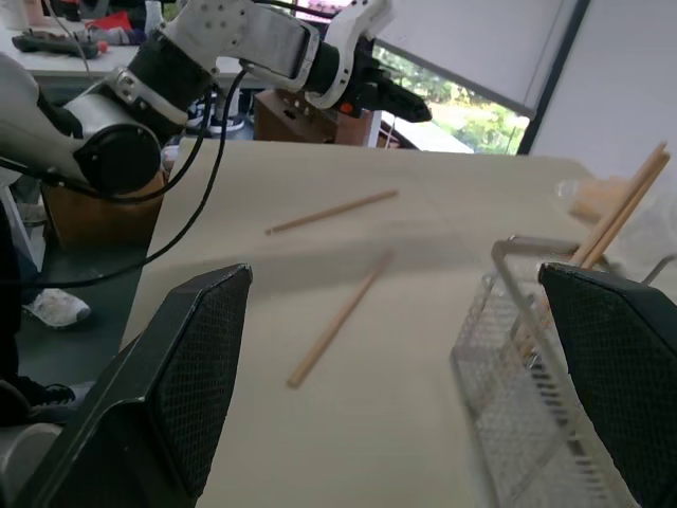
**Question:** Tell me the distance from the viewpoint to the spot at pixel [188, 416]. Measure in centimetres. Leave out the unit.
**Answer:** 7

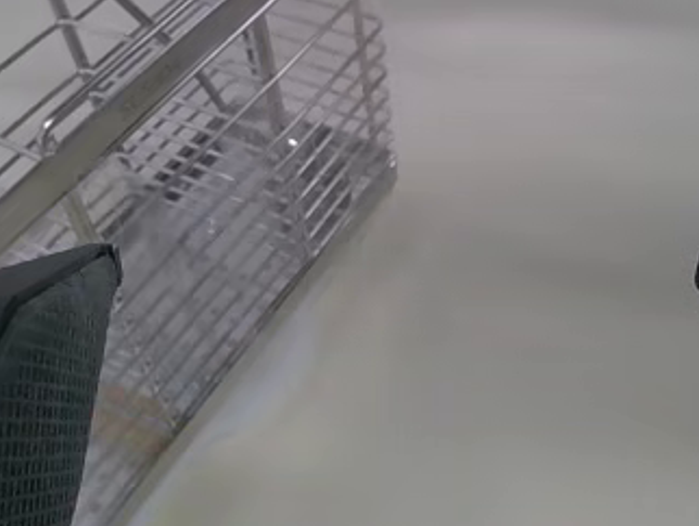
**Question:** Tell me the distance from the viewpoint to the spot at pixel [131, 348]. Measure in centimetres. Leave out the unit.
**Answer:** 29

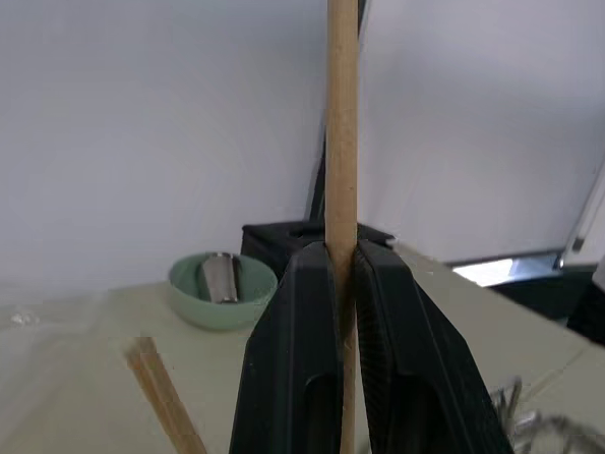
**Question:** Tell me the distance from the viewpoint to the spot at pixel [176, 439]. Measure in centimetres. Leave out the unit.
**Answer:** 13

